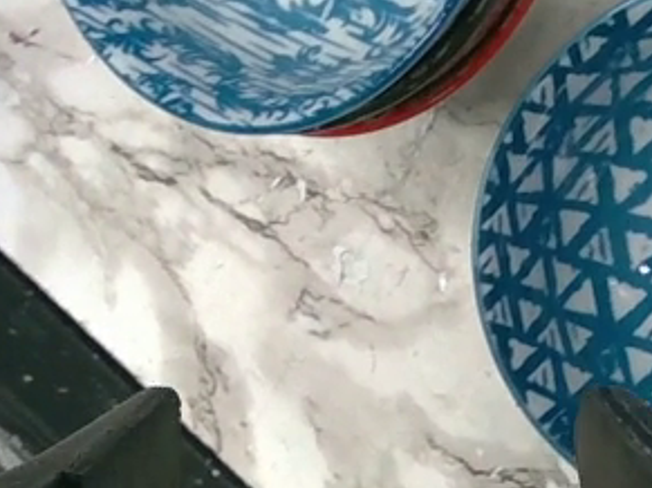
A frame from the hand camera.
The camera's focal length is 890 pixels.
(1) Looking at this photo, would you say the spot at pixel (592,312) is nearer to the camera than the spot at pixel (287,117)?
Solution: No.
(2) Depth to the spot at pixel (142,81), please. Round it. Answer in a sentence.
Solution: The z-distance from the camera to the spot at pixel (142,81) is 20 centimetres.
(3) What depth does the camera see the spot at pixel (303,265) at? Round it. Answer in a sentence.
Solution: The distance between the lens and the spot at pixel (303,265) is 29 centimetres.
(4) The spot at pixel (287,439) — depth? Round it. Answer in a sentence.
Solution: The camera is separated from the spot at pixel (287,439) by 30 centimetres.
(5) Estimate the distance between the camera and the spot at pixel (382,377). Round it. Answer in a sentence.
Solution: Seen from the camera, the spot at pixel (382,377) lies at a depth of 28 centimetres.
(6) Range to the spot at pixel (352,157)? Round it. Answer in a sentence.
Solution: Looking through the camera, the spot at pixel (352,157) is about 27 centimetres away.
